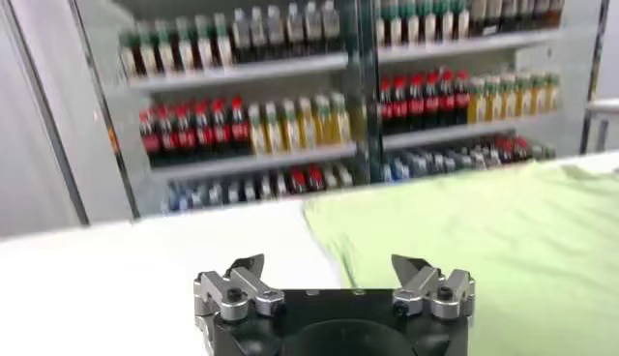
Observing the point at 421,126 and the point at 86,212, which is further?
the point at 86,212

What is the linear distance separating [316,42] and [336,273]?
1.105m

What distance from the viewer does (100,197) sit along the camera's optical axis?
1.896 m

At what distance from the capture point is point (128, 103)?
4.793 feet

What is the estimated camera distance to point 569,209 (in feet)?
1.589

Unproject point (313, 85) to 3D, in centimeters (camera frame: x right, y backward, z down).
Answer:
(2.0, -156.3, -47.7)

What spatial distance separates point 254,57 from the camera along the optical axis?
4.136 ft

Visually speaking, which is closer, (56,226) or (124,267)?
(124,267)

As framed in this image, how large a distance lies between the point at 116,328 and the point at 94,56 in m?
1.065

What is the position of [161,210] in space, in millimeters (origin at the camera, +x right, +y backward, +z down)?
(-653, -1395, 119)

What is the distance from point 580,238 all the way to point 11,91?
2.389m

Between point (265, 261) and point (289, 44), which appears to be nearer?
point (265, 261)

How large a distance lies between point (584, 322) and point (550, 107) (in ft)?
4.903

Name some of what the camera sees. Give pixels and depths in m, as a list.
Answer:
- green cloth (484, 232): 0.451 m

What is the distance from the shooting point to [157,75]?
122.5 cm

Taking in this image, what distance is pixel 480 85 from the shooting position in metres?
1.375

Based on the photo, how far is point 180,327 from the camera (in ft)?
1.119

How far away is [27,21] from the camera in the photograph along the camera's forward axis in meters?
1.601
